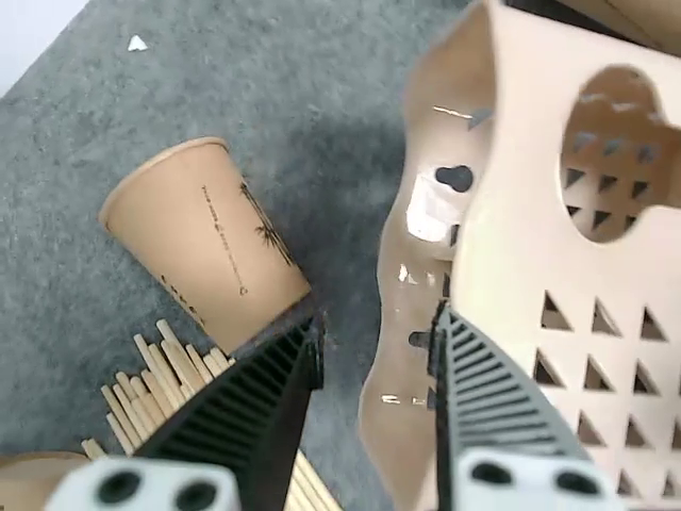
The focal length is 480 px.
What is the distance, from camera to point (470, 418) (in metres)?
0.088

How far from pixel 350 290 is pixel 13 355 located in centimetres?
20.5

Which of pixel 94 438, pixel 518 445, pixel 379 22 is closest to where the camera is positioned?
pixel 518 445

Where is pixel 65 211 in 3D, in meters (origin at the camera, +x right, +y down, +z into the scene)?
(-0.155, -0.024, 0.271)

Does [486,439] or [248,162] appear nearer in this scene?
[486,439]

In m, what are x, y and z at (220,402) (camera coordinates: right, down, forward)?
(-0.024, 0.030, 0.097)

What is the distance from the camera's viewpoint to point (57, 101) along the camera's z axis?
0.875 ft

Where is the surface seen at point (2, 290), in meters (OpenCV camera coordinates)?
(-0.197, 0.021, 0.281)

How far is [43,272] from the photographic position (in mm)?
276

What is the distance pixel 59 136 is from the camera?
0.880 feet

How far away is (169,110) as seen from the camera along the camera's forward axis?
0.255 metres

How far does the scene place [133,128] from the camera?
10.22 inches

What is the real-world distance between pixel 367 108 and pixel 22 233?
209 millimetres

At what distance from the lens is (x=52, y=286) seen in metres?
0.275

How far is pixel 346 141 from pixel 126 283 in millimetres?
144

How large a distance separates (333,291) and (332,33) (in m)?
0.127

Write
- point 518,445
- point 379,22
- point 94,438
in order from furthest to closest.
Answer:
point 94,438 > point 379,22 > point 518,445

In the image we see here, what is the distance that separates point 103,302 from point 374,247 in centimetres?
15.5

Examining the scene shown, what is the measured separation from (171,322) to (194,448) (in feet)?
0.619

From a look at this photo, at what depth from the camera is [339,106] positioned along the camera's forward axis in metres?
0.238

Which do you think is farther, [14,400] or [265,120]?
[14,400]

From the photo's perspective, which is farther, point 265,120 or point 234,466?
point 265,120

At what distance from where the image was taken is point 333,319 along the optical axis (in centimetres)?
24.5
